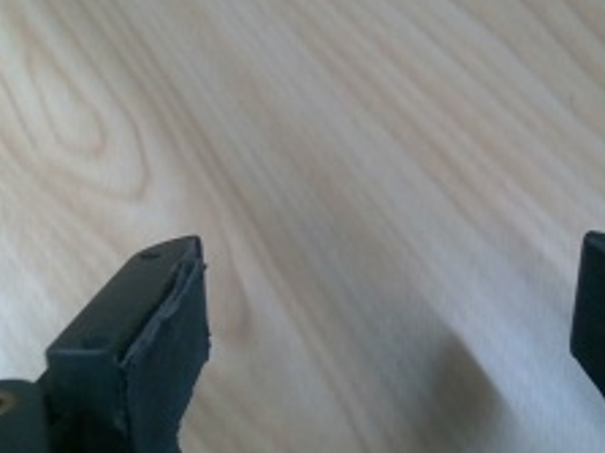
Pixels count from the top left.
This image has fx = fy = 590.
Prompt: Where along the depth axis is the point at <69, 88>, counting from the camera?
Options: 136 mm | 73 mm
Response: 136 mm

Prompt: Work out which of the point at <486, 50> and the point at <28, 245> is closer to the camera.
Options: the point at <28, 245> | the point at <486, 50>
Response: the point at <28, 245>

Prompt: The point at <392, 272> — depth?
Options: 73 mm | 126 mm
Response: 126 mm

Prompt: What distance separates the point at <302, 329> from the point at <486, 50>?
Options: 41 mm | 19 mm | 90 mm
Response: 90 mm

